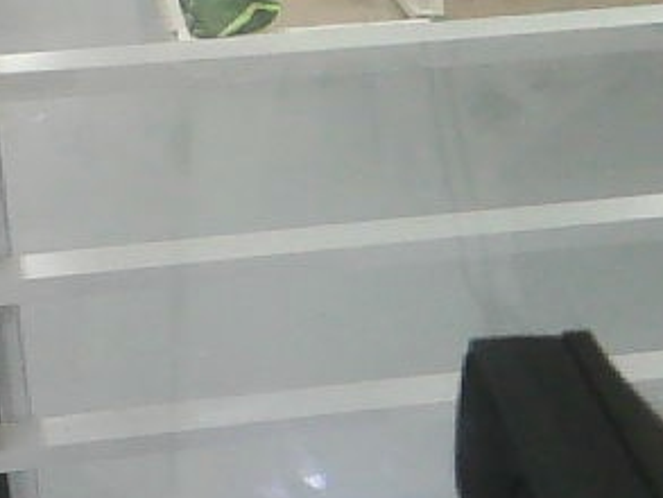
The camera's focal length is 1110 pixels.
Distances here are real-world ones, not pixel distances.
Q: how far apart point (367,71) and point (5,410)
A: roughly 15.5 centimeters
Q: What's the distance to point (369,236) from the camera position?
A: The depth is 35.6 centimeters.
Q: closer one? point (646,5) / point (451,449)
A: Point (646,5) is the nearer one.
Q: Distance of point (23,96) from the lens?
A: Somewhere near 33.3 centimeters.
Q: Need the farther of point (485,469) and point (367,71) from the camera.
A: Point (367,71) is more distant.
